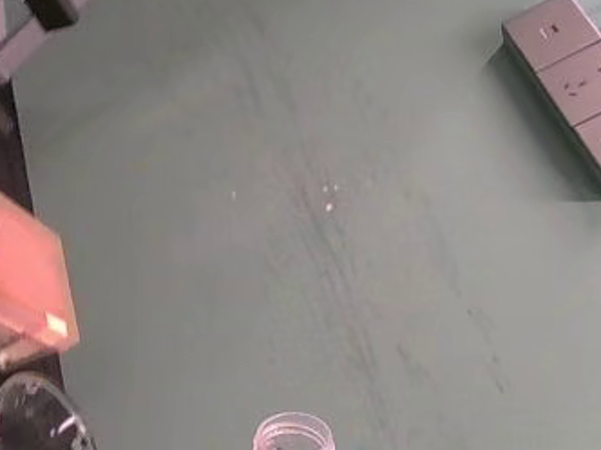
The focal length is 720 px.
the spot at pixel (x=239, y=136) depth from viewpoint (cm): 95.9
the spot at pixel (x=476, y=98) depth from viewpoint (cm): 88.2
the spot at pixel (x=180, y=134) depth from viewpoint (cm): 98.9
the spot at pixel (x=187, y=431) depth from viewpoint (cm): 81.6
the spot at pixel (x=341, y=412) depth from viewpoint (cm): 77.6
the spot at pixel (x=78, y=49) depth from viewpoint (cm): 112.1
